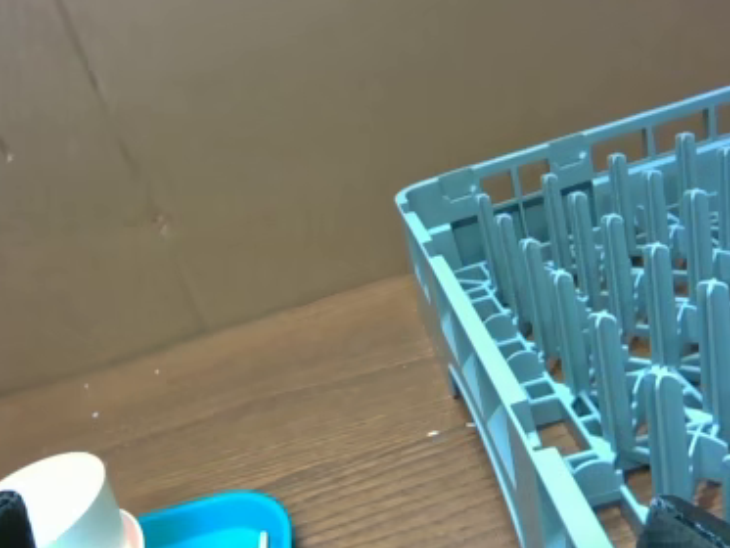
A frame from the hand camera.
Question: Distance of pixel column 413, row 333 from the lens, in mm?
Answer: 529 mm

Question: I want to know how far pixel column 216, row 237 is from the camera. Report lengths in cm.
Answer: 61.0 cm

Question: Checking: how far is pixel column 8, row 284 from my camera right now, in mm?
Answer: 605 mm

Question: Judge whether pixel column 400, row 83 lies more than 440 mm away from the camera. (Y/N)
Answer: Y

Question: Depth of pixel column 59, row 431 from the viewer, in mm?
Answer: 547 mm

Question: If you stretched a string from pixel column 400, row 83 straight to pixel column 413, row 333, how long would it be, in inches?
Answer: 8.8 in

